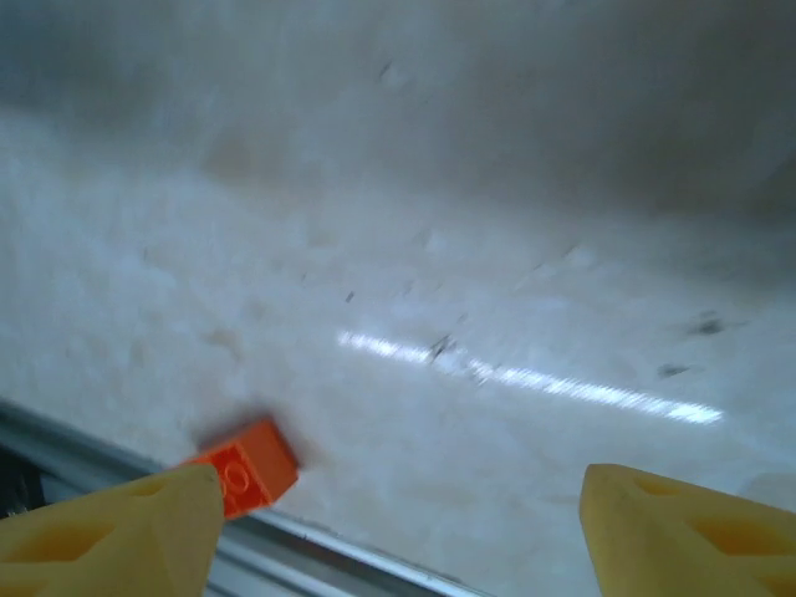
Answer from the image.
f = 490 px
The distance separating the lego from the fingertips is 13.7 centimetres.
